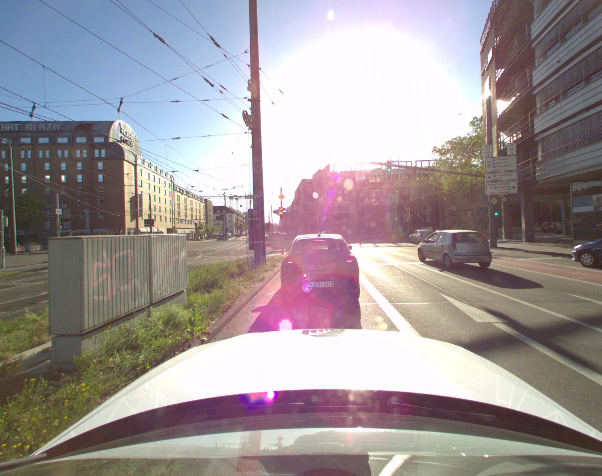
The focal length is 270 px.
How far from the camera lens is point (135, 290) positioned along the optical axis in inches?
159

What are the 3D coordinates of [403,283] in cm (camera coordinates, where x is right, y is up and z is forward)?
(282, -123, 714)

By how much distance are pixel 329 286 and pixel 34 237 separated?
82298 millimetres

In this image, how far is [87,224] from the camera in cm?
5827

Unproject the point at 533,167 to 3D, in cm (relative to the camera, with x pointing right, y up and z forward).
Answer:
(1897, 562, 2010)

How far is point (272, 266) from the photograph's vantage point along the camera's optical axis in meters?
10.5

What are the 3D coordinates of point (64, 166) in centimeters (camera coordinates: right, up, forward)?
(-5207, 1583, 6234)

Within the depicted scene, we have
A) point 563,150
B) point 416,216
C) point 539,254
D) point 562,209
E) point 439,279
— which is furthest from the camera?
point 416,216

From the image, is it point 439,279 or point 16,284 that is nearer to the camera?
point 439,279

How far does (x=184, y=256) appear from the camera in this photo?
212 inches

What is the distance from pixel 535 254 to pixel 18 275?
2604 centimetres

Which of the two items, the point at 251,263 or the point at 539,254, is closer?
the point at 251,263

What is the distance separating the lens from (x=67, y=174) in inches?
2459

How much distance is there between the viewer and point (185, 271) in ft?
17.6

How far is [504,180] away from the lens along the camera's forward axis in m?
18.8

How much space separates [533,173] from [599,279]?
1805cm

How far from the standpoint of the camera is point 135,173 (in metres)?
67.4

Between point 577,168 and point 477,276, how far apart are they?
1313cm

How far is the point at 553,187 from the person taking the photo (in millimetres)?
20652

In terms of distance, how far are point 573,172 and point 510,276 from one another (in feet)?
41.9

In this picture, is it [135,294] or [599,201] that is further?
[599,201]

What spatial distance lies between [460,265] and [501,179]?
1459 cm

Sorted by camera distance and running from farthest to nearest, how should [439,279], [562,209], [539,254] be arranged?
[562,209]
[539,254]
[439,279]
